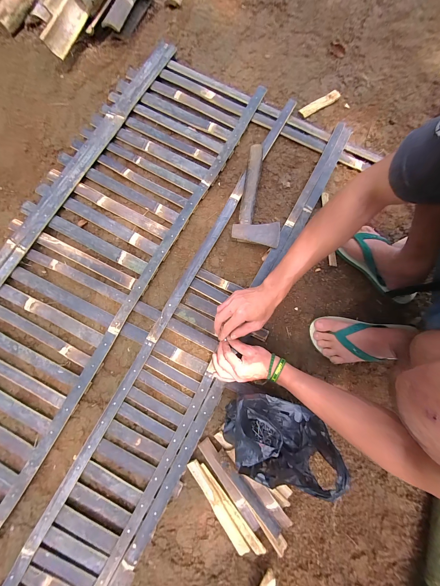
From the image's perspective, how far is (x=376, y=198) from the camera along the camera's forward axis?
1.149ft

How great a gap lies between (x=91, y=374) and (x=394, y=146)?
105.1 centimetres

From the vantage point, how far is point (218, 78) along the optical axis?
678 mm

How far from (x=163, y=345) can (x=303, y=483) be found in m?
0.37

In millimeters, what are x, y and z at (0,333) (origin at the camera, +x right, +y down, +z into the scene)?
(-523, 96, 514)

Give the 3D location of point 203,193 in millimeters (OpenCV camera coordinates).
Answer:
(-46, -268, 583)

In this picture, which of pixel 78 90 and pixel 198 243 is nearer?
pixel 198 243

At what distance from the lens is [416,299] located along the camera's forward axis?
57.7cm

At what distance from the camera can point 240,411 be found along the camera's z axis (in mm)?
392

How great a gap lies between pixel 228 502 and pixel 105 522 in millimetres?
259

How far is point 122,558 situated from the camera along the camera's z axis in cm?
42.1

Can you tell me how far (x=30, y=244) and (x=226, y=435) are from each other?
65.2cm

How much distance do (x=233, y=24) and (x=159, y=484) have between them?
1322 mm

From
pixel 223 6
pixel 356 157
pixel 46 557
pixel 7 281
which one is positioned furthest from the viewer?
pixel 223 6

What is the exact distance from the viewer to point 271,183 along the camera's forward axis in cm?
62.1

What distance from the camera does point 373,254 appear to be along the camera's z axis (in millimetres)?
531

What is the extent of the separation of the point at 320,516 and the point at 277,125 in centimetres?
99.6

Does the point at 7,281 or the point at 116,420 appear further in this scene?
the point at 7,281

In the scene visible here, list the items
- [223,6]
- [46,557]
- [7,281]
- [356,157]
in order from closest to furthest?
[46,557]
[7,281]
[356,157]
[223,6]

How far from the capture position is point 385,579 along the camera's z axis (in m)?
0.46

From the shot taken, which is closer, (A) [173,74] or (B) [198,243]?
(B) [198,243]

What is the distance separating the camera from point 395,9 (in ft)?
2.37

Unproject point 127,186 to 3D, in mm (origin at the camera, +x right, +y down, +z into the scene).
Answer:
(-254, -292, 593)
